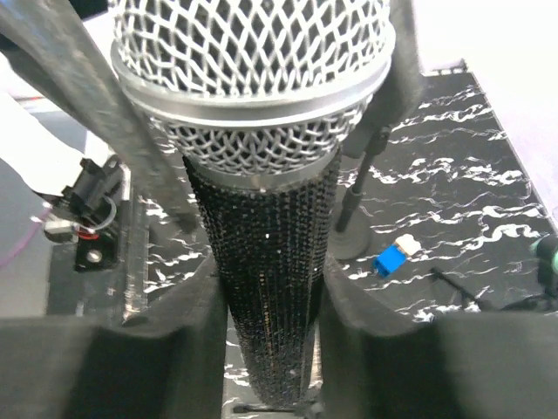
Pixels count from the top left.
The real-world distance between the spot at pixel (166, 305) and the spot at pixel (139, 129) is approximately 4cm.
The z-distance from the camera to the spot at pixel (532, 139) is 62cm.
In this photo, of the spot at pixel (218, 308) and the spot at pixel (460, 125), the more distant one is the spot at pixel (460, 125).
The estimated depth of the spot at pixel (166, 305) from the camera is 9cm.
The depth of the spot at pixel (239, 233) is 8cm.
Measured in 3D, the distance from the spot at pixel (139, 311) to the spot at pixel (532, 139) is 75cm.
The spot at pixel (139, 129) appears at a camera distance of 7cm.
